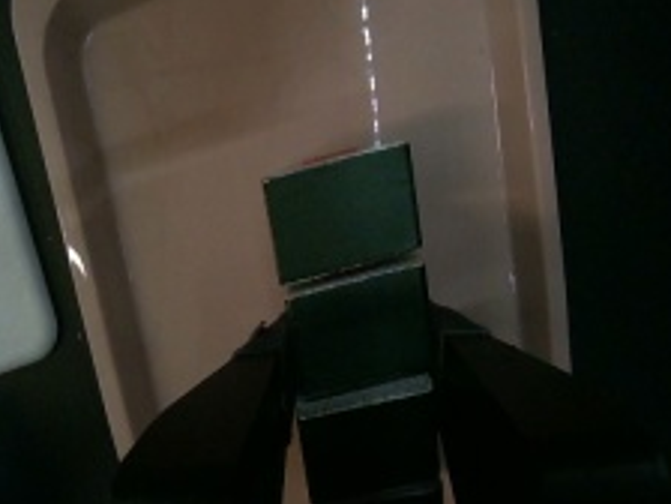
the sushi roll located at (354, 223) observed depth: 11.2 centimeters
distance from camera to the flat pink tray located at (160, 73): 14.7 centimeters
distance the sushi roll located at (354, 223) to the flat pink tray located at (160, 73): 7.9 centimeters
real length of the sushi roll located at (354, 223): 3.5 centimeters
